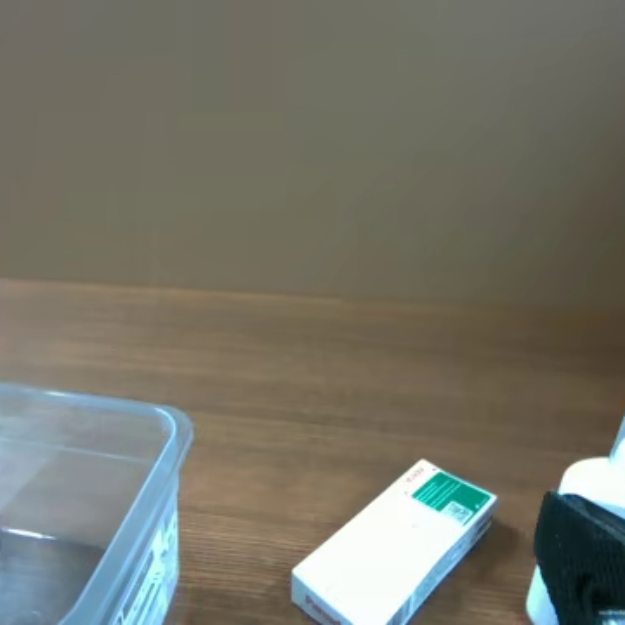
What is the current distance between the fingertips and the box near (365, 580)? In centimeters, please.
20.6 cm
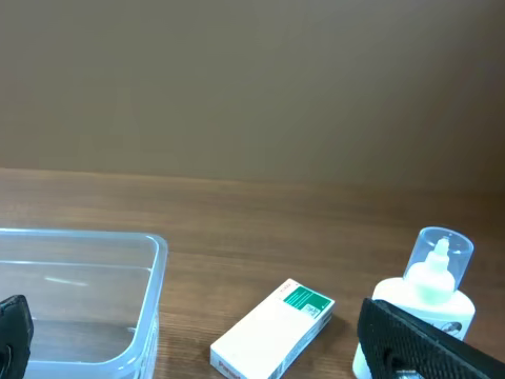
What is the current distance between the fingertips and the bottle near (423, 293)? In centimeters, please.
19.6 cm
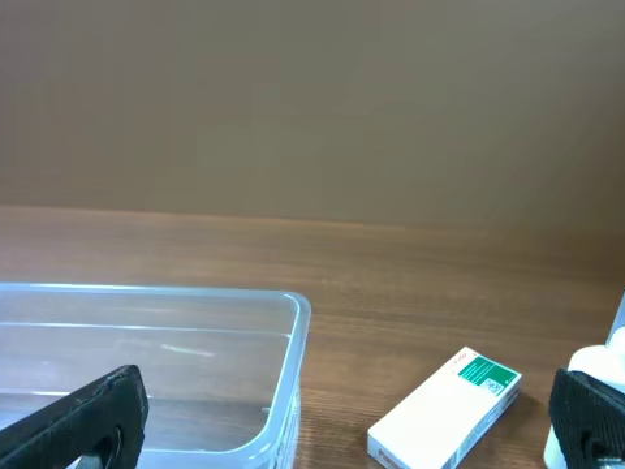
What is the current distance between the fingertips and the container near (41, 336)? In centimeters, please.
33.6 cm
